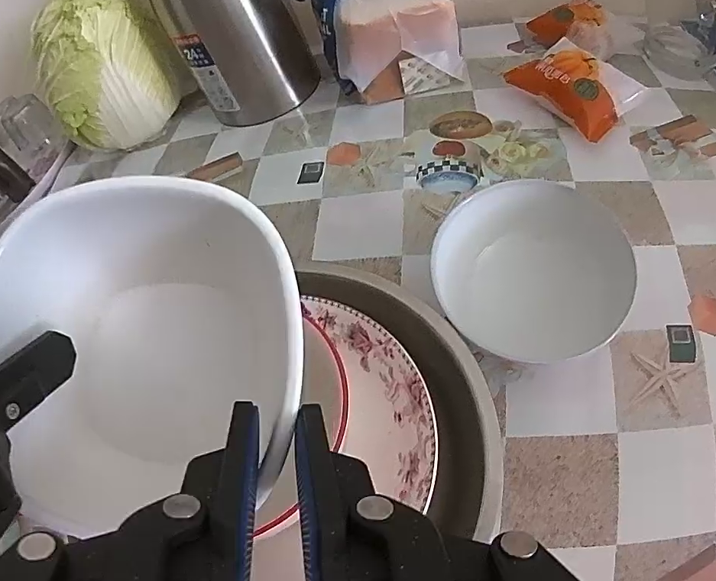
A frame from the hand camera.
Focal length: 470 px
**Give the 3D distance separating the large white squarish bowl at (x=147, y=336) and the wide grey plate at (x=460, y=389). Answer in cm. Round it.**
14 centimetres.

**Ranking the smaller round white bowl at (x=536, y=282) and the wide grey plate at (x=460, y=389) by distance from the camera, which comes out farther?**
The smaller round white bowl.

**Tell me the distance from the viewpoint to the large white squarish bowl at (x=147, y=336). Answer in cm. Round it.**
16 centimetres.

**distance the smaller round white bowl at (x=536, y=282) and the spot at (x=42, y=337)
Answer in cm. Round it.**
25 centimetres.

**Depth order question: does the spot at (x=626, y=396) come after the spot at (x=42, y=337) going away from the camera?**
Yep.

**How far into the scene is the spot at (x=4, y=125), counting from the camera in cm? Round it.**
50 centimetres.

